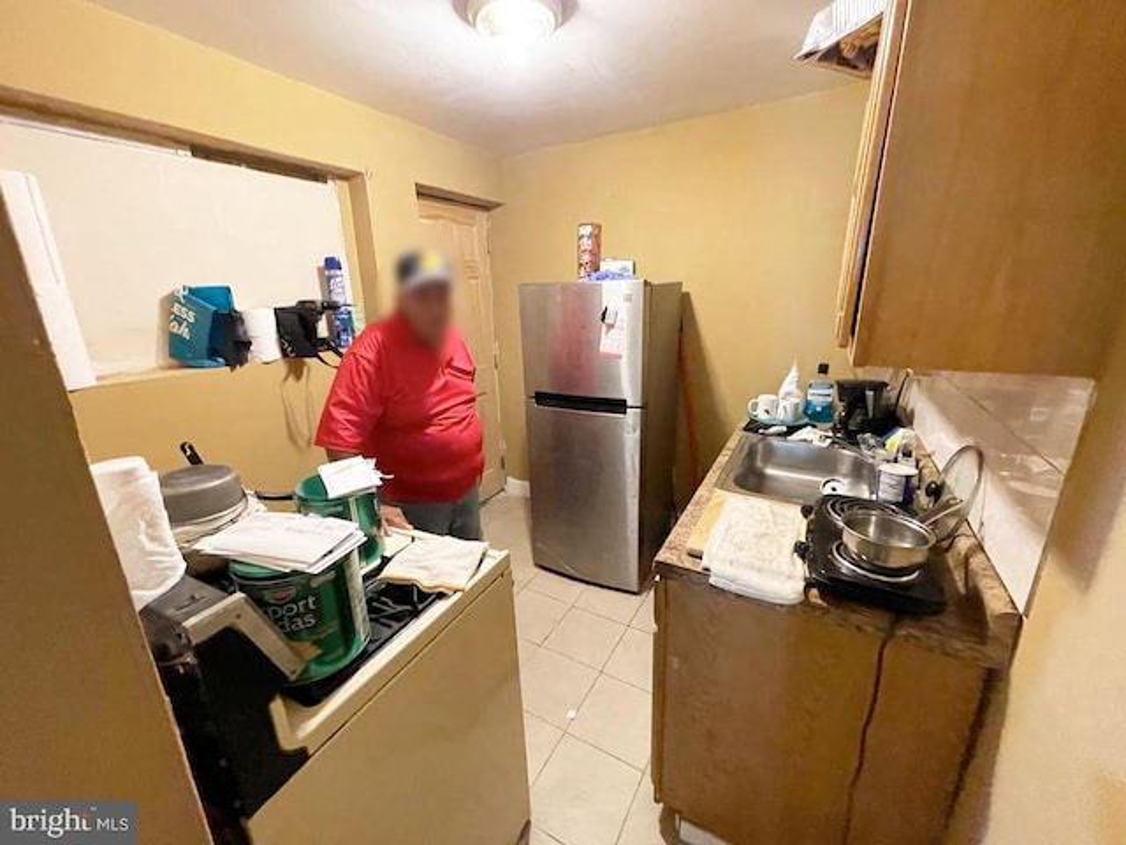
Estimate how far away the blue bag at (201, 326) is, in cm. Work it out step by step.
Edges: (201, 285), (201, 368)
Actual size ≈ 27.2 cm
Apparent size = 368 − 285 = 83 px
Focal length ≈ 460 px
Depth = focal length × actual size / apparent size = 460 × 27.2 / 83 = 150.7 cm
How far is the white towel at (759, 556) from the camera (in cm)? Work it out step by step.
Edges: (754, 496), (754, 599)
Actual size ≈ 21.7 cm
Apparent size = 599 − 496 = 103 px
Depth = focal length × actual size / apparent size = 460 × 21.7 / 103 = 96.9 cm
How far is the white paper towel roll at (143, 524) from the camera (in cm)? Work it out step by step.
Edges: (118, 458), (161, 595)
Actual size ≈ 16.0 cm
Apparent size = √((161 − 118)² + (595 − 458)²) = 144 px
Depth = focal length × actual size / apparent size = 460 × 16.0 / 144 = 51.1 cm
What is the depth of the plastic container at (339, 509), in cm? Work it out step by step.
Edges: (298, 483), (383, 557)
Actual size ≈ 20.2 cm
Apparent size = √((383 − 298)² + (557 − 483)²) = 113 px
Depth = focal length × actual size / apparent size = 460 × 20.2 / 113 = 82.2 cm
